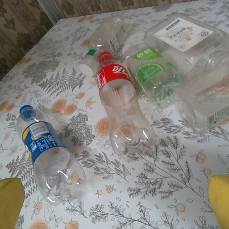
How far is the surface at [150, 113] from me, looking through this camera (millimeters)? 312 millimetres.
What's the depth to the red label at pixel [114, 76] (millimeters)? Maybe 305 millimetres.
What depth would a depth sensor at the camera report for the surface at [116, 149] (millimeters)? Close to 240 millimetres.
which is nearer, the blue label at pixel [44, 140] or the surface at [13, 186] The surface at [13, 186] sits closer.
I'd like the distance from the camera to the surface at [205, 142]. [millimeters] That's 248 millimetres.
